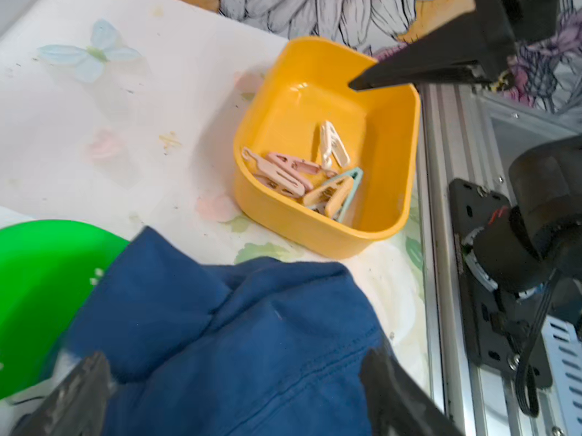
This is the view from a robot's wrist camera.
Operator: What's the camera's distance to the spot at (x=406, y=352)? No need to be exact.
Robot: 35 cm
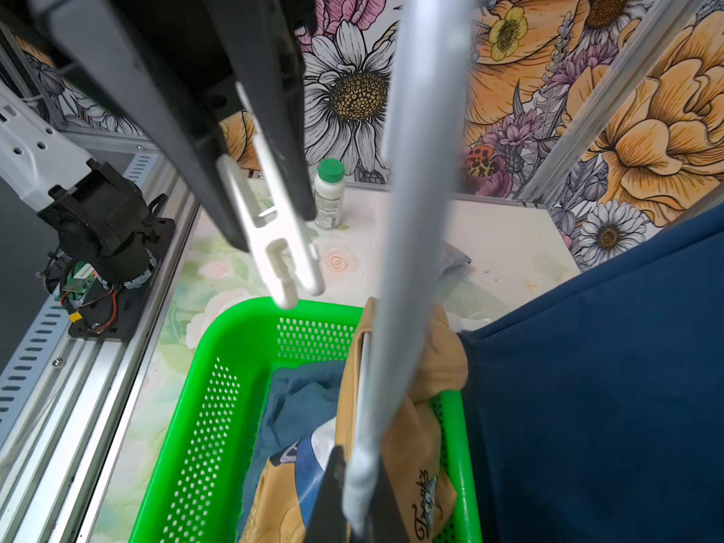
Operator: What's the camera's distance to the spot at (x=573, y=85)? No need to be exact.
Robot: 56 cm
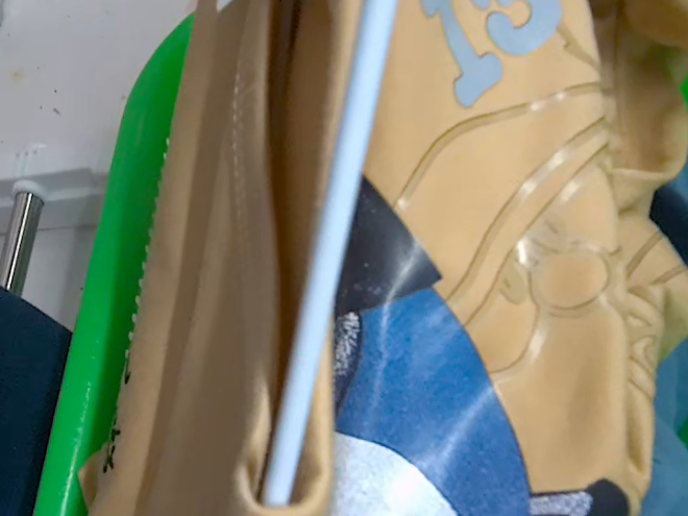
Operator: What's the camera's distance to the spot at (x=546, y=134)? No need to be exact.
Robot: 19 cm
